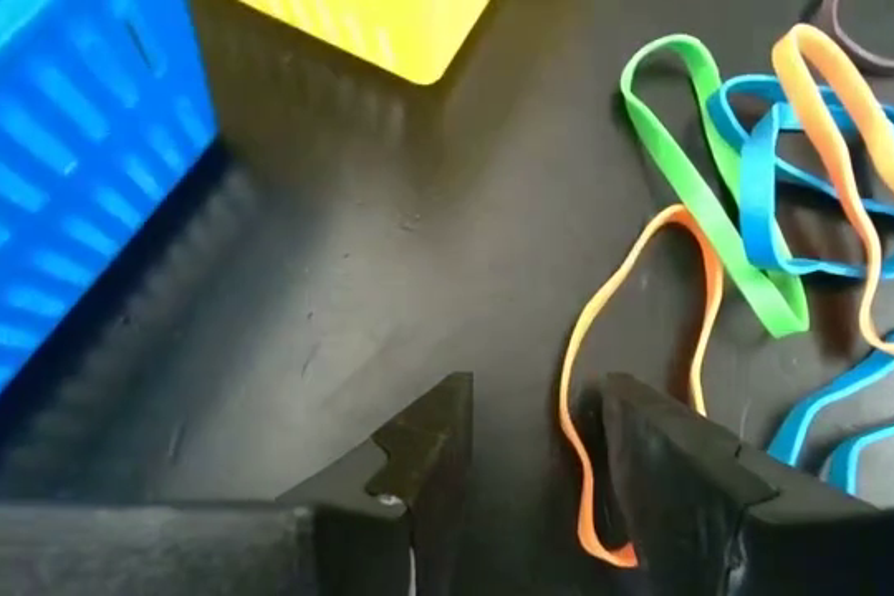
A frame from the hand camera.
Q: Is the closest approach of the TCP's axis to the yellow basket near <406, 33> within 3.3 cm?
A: no
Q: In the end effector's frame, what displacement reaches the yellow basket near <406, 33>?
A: left: 2.8 cm, up: 7.0 cm, forward: 2.4 cm
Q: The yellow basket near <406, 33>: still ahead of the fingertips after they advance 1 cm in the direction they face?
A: yes
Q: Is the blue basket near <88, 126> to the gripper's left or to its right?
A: left
